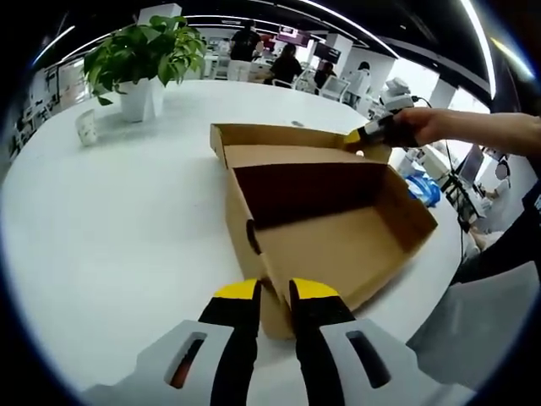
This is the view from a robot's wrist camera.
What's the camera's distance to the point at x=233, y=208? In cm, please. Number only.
16.6

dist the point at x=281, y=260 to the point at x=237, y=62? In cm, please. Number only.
286.2

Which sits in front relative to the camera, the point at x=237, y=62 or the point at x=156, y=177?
point at x=156, y=177

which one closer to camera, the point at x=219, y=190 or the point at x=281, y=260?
point at x=281, y=260

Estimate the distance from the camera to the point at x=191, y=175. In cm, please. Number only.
26.5

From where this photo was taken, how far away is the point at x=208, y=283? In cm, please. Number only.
16.7

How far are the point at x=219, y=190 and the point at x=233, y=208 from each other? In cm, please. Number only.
10.5

